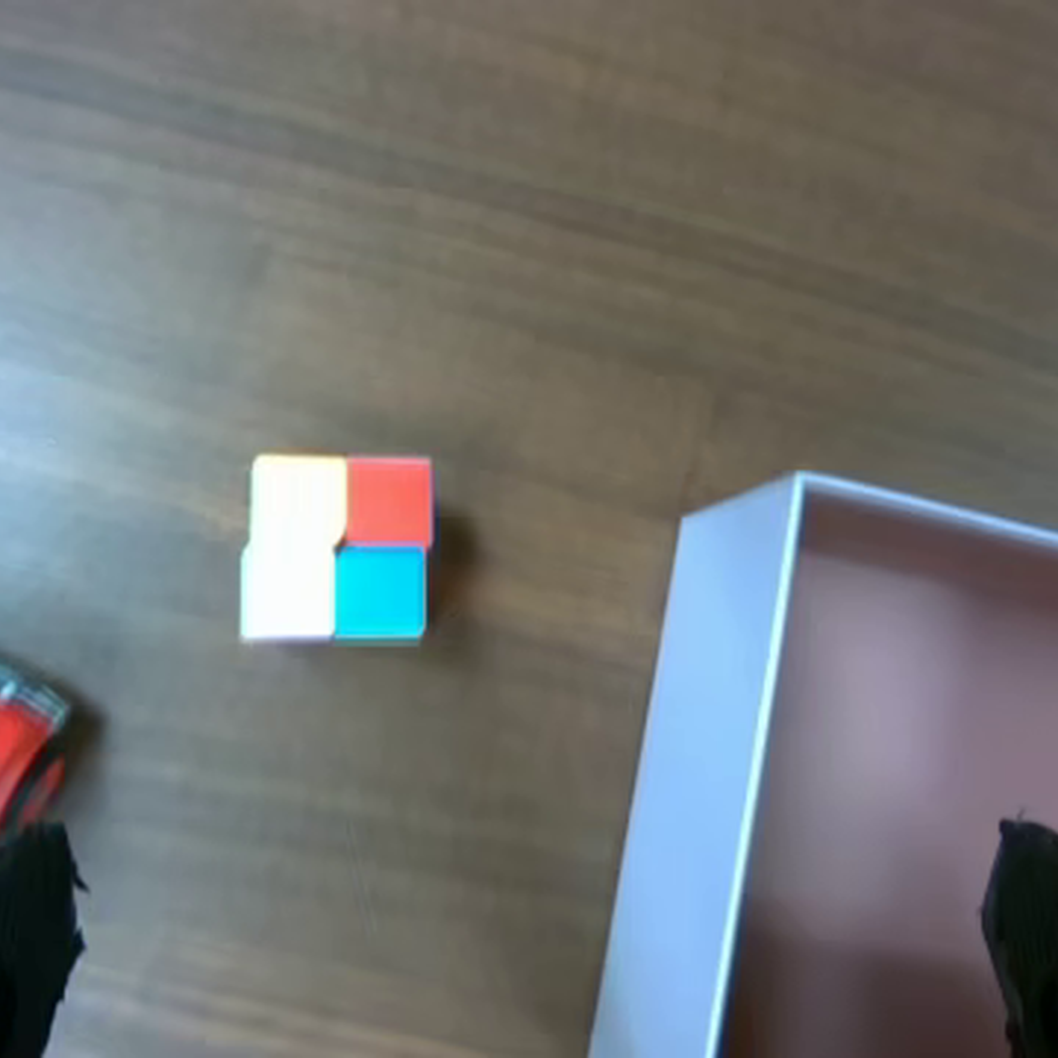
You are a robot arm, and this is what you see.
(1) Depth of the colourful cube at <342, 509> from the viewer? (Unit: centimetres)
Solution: I'd say 26.4 centimetres.
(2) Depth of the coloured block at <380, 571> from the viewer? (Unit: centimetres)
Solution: I'd say 26.5 centimetres.
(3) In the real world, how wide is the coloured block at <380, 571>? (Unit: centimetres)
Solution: Just about 2.4 centimetres.
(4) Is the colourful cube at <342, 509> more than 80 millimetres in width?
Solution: nope
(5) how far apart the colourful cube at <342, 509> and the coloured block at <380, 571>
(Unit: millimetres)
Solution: Roughly 20 millimetres.
